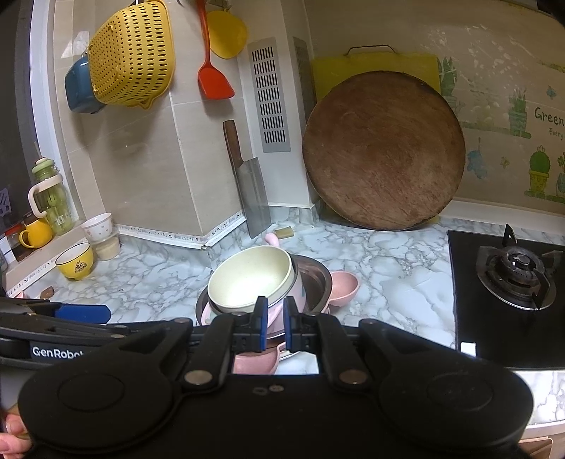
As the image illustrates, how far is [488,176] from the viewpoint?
1.742ft

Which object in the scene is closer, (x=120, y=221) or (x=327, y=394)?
(x=327, y=394)

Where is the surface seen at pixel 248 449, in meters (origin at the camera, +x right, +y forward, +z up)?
(-0.005, 0.036, -0.037)

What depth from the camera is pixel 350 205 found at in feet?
2.064

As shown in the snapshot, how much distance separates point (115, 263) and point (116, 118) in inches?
16.51

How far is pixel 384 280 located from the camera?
0.465 m

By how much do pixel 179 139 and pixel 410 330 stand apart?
53.3 centimetres

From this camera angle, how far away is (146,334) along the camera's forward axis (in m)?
0.073

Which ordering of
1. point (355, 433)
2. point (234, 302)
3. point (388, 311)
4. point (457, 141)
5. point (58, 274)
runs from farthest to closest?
point (58, 274), point (457, 141), point (388, 311), point (234, 302), point (355, 433)

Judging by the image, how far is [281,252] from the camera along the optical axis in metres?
0.344

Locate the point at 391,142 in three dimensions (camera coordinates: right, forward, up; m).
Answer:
(0.249, 0.512, 0.214)

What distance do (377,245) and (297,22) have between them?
61.2 centimetres

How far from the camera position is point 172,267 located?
61.9 centimetres

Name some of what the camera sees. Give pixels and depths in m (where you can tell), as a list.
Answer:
- green bottle [53, 197]
- white cup [99, 224]: 0.652 m
- yellow bowl [76, 262]: 0.576 m
- yellow mug [35, 233]

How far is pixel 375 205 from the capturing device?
60.6cm

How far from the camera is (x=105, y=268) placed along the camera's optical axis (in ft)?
2.179

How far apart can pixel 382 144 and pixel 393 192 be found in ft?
0.387

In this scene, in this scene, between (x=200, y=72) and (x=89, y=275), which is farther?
(x=89, y=275)
